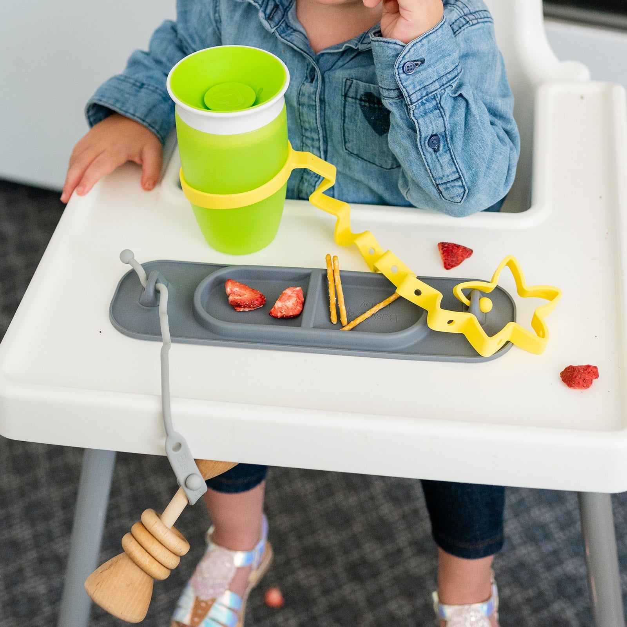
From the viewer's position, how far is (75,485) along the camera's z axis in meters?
1.08

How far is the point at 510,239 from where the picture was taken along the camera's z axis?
63 centimetres

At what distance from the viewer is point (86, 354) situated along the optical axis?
0.55 m

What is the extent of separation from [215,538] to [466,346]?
0.53 m

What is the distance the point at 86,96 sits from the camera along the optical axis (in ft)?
3.97

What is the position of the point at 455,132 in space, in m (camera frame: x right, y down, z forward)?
(0.13, -0.16, 0.61)

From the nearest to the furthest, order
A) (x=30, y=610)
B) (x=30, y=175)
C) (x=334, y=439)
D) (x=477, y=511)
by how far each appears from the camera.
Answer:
(x=334, y=439) < (x=477, y=511) < (x=30, y=610) < (x=30, y=175)

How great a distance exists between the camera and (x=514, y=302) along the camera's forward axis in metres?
0.57

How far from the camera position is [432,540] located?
3.35 feet

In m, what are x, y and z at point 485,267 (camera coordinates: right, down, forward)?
(0.15, -0.04, 0.61)

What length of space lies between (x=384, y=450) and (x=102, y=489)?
0.36m

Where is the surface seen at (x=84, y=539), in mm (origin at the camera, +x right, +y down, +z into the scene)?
(-247, 243, 727)

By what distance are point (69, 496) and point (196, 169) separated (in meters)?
0.71

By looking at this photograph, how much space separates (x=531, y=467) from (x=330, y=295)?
8.3 inches

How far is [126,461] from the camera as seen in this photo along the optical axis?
1099mm

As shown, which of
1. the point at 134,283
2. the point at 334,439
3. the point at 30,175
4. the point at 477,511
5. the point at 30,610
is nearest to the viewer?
the point at 334,439

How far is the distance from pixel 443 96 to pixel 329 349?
0.83 feet

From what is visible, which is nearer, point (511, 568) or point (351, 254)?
point (351, 254)

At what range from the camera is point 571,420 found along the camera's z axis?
1.63 feet

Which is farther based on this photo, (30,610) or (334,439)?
(30,610)

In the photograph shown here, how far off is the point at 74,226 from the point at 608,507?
61cm

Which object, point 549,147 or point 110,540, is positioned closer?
point 549,147

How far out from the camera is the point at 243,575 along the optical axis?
0.91 m
